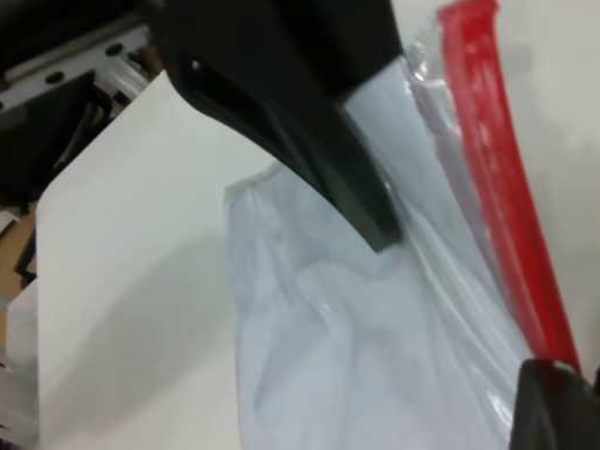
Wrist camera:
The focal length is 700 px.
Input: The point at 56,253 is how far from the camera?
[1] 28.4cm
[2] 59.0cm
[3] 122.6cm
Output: 2
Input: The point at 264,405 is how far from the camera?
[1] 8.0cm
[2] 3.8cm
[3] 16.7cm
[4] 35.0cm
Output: 4
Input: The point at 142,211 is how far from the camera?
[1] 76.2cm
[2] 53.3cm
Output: 2
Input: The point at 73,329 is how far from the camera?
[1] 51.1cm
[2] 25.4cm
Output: 1
